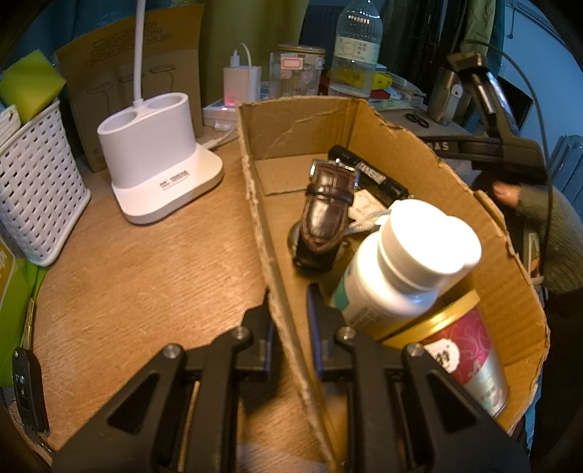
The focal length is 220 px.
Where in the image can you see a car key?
[28,388]

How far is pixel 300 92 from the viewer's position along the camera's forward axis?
22.4cm

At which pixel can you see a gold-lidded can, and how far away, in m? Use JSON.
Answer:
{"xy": [462, 345], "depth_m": 0.060}

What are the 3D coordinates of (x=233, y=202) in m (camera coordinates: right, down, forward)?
(-0.046, -0.027, 0.177)

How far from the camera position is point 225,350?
68mm

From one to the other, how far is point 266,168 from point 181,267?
0.396ft

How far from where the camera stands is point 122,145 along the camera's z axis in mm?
133

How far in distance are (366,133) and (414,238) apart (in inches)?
6.55

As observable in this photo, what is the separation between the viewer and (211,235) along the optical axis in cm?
15.4

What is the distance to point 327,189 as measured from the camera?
0.098 meters

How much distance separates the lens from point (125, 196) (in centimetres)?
15.4

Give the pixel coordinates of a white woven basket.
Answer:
[33,189]

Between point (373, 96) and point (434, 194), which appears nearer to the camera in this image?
point (434, 194)

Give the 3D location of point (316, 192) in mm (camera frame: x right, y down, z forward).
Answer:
(12, -19, 99)

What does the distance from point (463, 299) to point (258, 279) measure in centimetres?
11.4

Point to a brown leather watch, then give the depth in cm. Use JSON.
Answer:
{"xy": [324, 214], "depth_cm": 9.6}

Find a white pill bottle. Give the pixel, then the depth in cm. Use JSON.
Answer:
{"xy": [400, 269], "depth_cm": 6.7}

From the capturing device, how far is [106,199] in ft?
0.543

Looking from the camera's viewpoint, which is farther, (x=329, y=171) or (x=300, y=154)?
(x=300, y=154)

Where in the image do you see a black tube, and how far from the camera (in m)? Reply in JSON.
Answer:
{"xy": [375, 178], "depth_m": 0.170}

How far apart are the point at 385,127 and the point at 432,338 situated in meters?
0.172

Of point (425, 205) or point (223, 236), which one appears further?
point (223, 236)

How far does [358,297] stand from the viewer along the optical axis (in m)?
0.087
